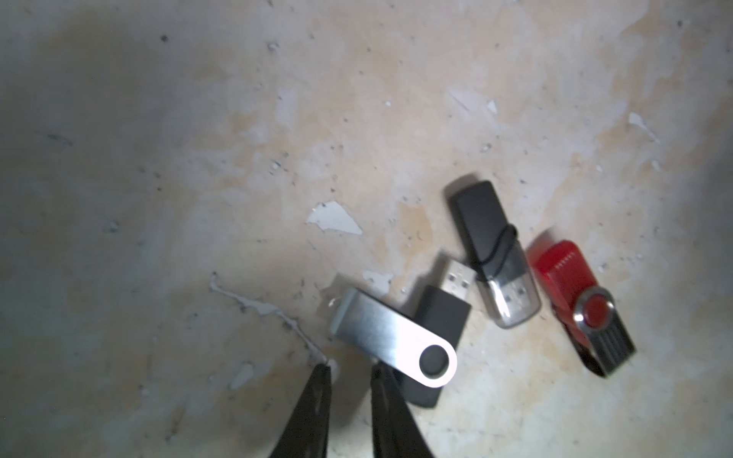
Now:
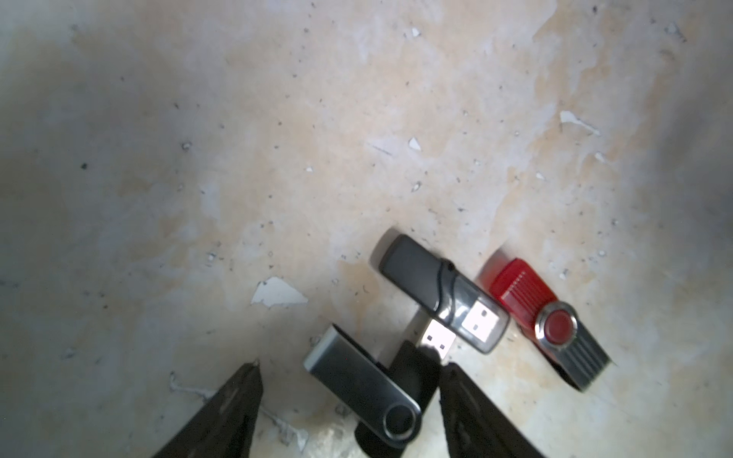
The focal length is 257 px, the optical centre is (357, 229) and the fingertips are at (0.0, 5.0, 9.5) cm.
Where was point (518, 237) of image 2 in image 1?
[569, 222]
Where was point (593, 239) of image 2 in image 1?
[635, 241]
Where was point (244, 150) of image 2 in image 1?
[328, 67]
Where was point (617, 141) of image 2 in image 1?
[673, 154]
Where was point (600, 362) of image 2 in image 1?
[626, 352]
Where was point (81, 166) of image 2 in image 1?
[161, 37]
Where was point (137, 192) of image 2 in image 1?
[213, 80]
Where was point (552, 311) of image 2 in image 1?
[593, 294]
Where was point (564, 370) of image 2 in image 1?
[592, 354]
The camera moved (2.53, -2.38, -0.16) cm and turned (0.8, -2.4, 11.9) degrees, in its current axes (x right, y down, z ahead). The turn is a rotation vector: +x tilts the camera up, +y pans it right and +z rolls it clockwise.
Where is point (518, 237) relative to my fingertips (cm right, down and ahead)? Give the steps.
Match in image 1: (569, 222)
Lens distortion: small
Corrected for the turn = (569, 222) rotated by (-0.8, 2.4, -11.9) degrees = (581, 179)
Disparity in x = 581 - 518 = 63 px
Pixels from centre = 581 - 357 = 224 px
Depth = (focal length · move right - pixels from centre · move ahead) / disparity = (257 · 2.53 - 224 · (-0.16)) / 63 = (650.21 - (-35.84)) / 63 = 686.05 / 63 = 10.9 cm
Right of the camera = (x - centre x) · depth / focal length = (518 - 357) · 10.9 / 257 = 6.8 cm
Down from the camera = (y - centre y) · depth / focal length = (237 - 229) · 10.9 / 257 = 0.3 cm
Offset = (right, down, depth) - fingertips = (6.8, 0.3, 10.9) - (0.0, 5.0, 9.5) = (6.8, -4.7, 1.4) cm
Between the fingers? no
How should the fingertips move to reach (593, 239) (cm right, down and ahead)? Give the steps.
Match in image 1: (635, 241)
Lens distortion: small
Corrected for the turn = (635, 241) rotated by (-0.8, 2.4, -11.9) degrees = (656, 184)
Disparity in x = 656 - 593 = 63 px
Pixels from centre = 656 - 357 = 299 px
Depth = (focal length · move right - pixels from centre · move ahead) / disparity = (257 · 2.53 - 299 · (-0.16)) / 63 = (650.21 - (-47.84)) / 63 = 698.05 / 63 = 11.1 cm
Right of the camera = (x - centre x) · depth / focal length = (593 - 357) · 11.1 / 257 = 10.2 cm
Down from the camera = (y - centre y) · depth / focal length = (239 - 229) · 11.1 / 257 = 0.4 cm
Offset = (right, down, depth) - fingertips = (10.2, 0.4, 11.1) - (0.0, 5.0, 9.5) = (10.2, -4.6, 1.6) cm
Between the fingers? no
